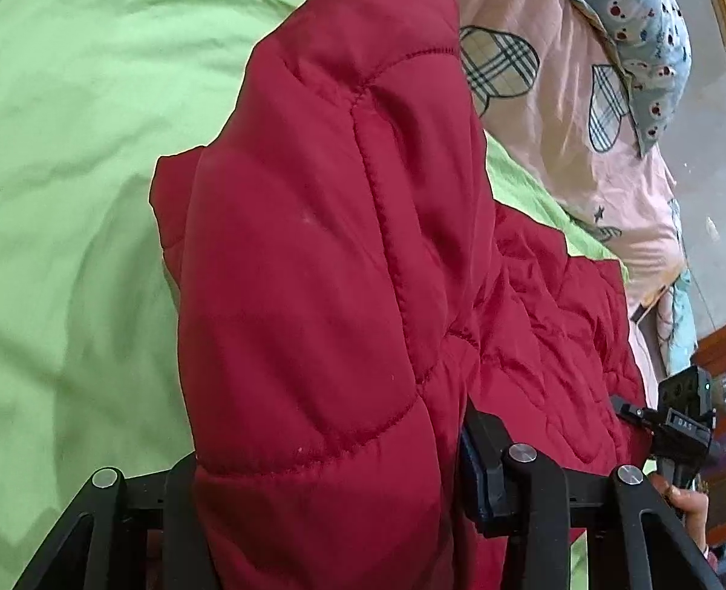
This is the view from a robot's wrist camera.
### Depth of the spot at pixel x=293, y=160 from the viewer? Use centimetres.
7 cm

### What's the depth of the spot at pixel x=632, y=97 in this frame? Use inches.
21 in

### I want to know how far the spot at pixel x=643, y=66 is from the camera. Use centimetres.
45 cm

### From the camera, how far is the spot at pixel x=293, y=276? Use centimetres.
7 cm

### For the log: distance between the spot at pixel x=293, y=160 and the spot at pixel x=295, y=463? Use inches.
2 in

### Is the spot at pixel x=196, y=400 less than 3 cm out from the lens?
no

